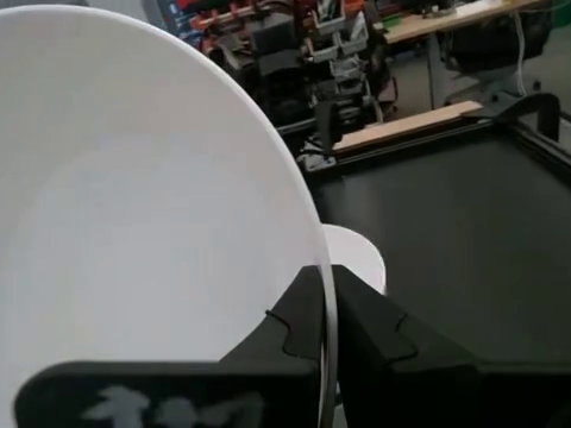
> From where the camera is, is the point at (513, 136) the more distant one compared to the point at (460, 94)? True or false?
False
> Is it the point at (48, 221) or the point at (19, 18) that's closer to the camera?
The point at (19, 18)
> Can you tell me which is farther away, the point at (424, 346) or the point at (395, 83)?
The point at (395, 83)
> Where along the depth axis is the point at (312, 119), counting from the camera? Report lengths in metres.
0.487 meters
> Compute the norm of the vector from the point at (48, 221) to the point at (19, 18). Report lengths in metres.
0.075 meters
